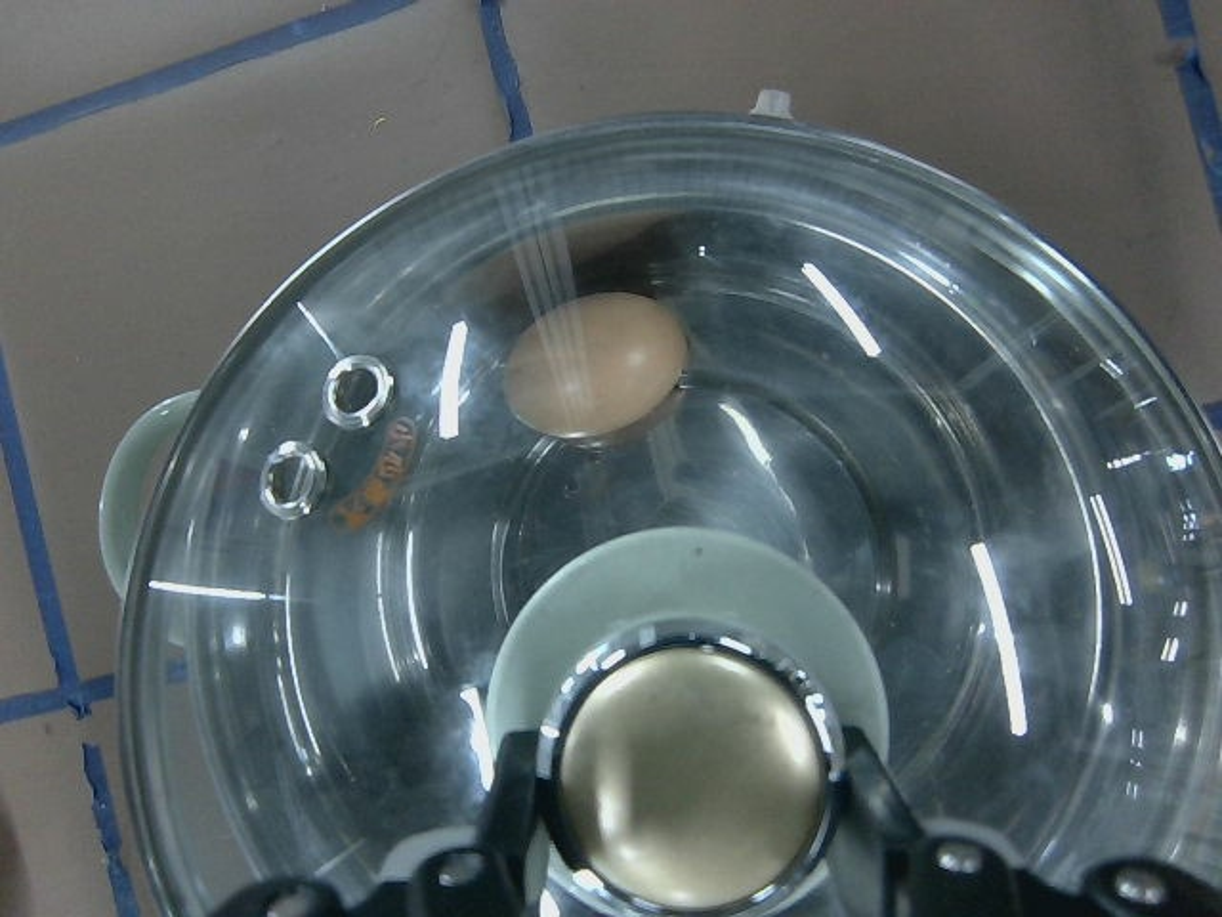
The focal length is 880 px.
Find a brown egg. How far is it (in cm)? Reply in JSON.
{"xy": [596, 362], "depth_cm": 26.0}
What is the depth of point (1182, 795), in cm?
18.9
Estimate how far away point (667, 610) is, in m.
0.16
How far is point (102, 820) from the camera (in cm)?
36.7
